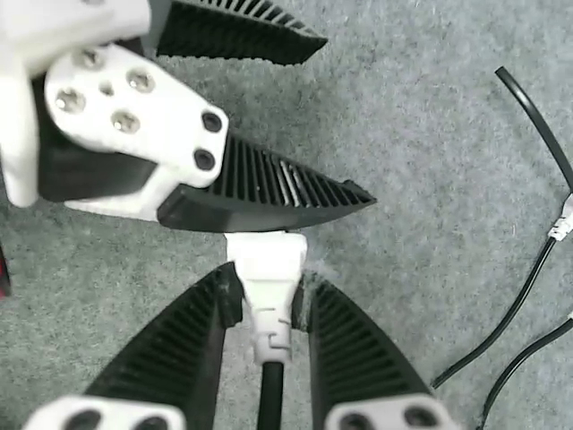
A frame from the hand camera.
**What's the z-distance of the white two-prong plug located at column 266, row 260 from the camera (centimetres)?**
12.2 cm

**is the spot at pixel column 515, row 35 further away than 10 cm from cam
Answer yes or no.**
Yes

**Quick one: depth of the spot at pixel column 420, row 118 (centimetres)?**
24.5 cm

